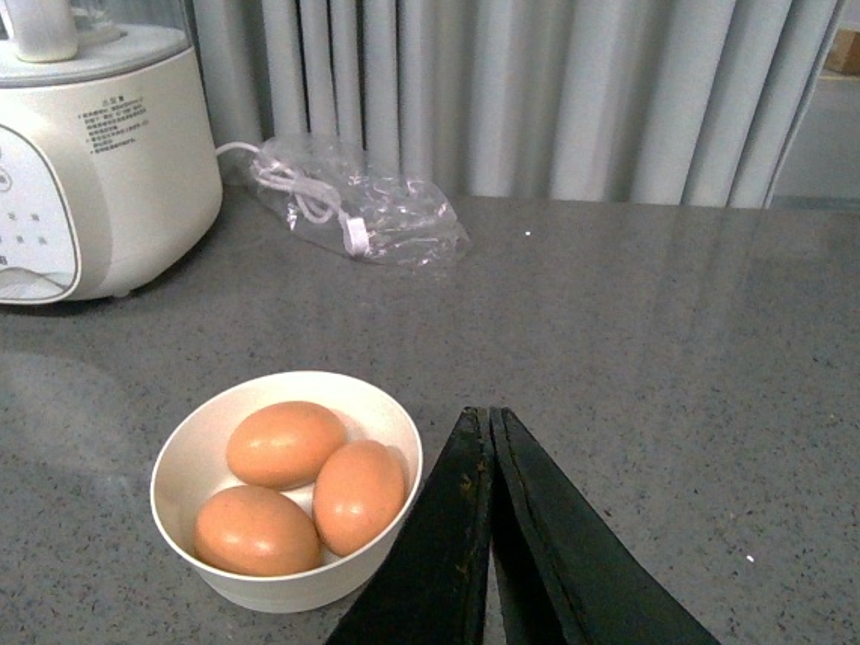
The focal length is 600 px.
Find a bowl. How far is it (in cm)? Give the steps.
Pixel: (190, 472)
Endpoints: (200, 576), (383, 392)
Size in the image = sqrt((383 - 200)**2 + (576 - 392)**2) = 260 px
Physical size ~ 11.6 cm
Depth = focal length * physical size / size in the image = 600 * 11.6 / 260 = 26.8 cm
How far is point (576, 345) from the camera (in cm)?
42.5
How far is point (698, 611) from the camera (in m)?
0.259
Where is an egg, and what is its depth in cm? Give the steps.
Pixel: (360, 486)
Endpoints: (318, 531), (395, 454)
Size in the image = sqrt((395 - 318)**2 + (531 - 454)**2) = 109 px
Physical size ~ 4.8 cm
Depth = focal length * physical size / size in the image = 600 * 4.8 / 109 = 26.4 cm
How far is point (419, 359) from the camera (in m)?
0.407
